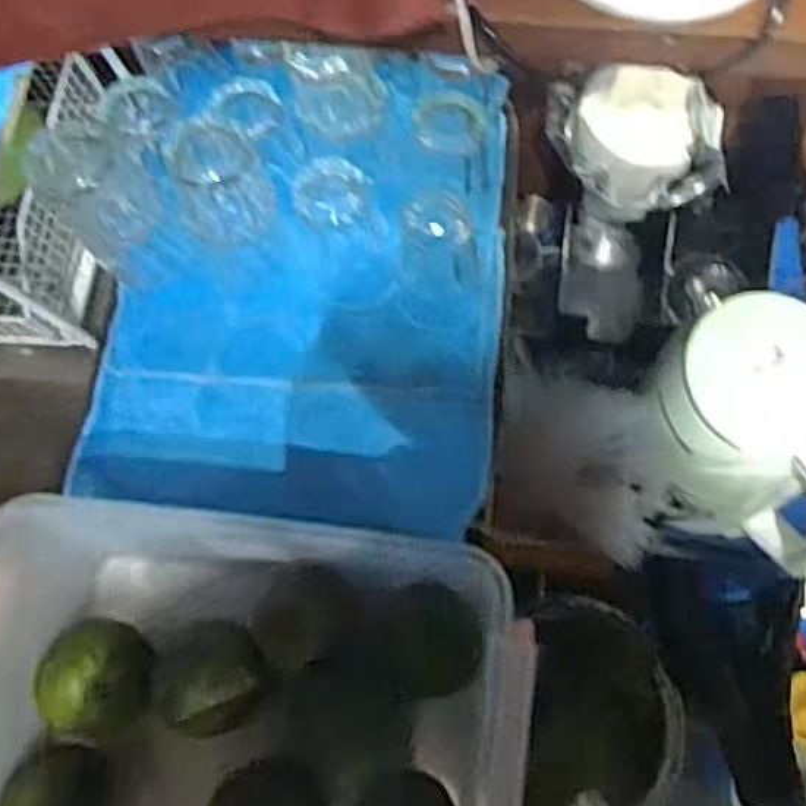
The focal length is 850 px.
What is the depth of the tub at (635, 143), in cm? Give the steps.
Endpoints: (546, 127), (723, 127)
Physical size ≈ 16.7 cm
Size in pixels = 723 − 546 = 177 px
Distance = focal length × physical size ÷ size in pixels = 850 × 16.7 ÷ 177 = 80.2 cm
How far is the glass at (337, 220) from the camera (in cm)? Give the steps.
Endpoints: (319, 158), (368, 301)
Physical size ≈ 12.9 cm
Size in pixels = √((368 − 319)² + (301 − 158)²) = 151 px
Distance = focal length × physical size ÷ size in pixels = 850 × 12.9 ÷ 151 = 72.6 cm
